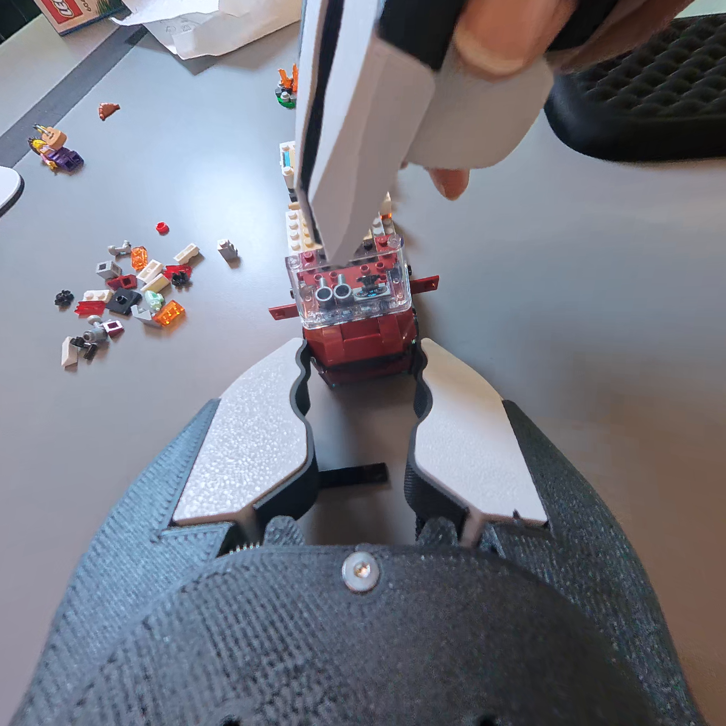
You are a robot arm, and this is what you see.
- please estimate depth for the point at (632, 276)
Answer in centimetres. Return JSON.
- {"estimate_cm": 16.9}
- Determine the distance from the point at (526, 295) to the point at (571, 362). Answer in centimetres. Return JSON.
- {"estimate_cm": 4.3}
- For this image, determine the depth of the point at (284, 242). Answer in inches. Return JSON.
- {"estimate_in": 8.0}
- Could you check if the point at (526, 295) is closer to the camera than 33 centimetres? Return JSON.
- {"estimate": true}
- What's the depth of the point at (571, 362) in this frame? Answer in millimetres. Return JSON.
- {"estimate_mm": 154}
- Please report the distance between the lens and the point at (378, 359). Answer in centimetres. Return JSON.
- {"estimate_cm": 13.4}
